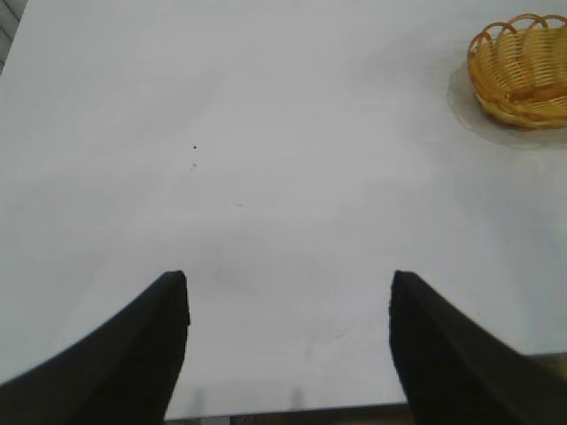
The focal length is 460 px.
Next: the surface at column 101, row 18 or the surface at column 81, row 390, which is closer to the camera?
surface at column 81, row 390
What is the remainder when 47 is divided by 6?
The remainder is 5.
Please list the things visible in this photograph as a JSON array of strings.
["white tabletop", "yellow woven basket", "two dark gripper fingers"]
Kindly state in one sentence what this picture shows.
The picture shows a mostly bare white table with a yellow woven basket at the upper right, viewed from above a pair of dark gripper fingers.
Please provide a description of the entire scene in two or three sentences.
The photograph shows a largely empty white tabletop with a few small dark specks on its surface. A yellow woven basket with a looped rim stands near the upper right corner, partly cut off by the edge of the frame. Two dark gripper fingers extend into view from the bottom.
